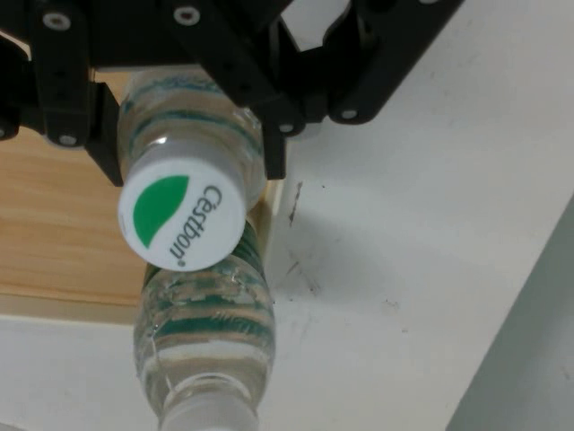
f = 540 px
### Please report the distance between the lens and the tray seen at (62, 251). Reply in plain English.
In this image, the depth of the tray seen at (62, 251) is roughly 12.9 inches.

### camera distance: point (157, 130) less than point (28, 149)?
Yes.

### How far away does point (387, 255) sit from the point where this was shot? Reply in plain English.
Point (387, 255) sits 14.3 inches from the camera.

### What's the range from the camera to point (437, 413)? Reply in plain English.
Point (437, 413) sits 16.6 inches from the camera.

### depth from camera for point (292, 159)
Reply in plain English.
Point (292, 159) appears at a camera distance of 13.0 inches.

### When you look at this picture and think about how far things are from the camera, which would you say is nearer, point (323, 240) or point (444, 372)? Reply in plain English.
In this photo, of point (323, 240) and point (444, 372), the one closer to the camera is point (323, 240).

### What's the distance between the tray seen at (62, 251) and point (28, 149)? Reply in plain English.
A straight line from the tray seen at (62, 251) to point (28, 149) would be 2.5 inches long.

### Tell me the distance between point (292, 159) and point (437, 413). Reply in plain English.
Point (292, 159) and point (437, 413) sit about 9.3 inches from each other.

